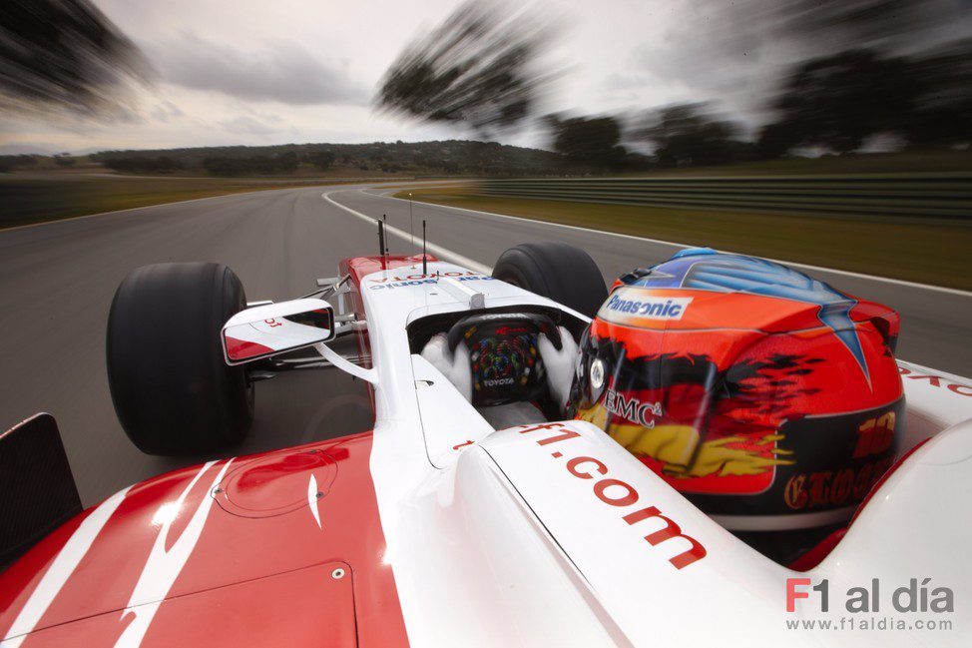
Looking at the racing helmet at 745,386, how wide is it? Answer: About 222 mm across.
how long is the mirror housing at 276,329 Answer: 173 mm, roughly.
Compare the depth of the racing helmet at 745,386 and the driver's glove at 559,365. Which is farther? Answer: The driver's glove, by depth.
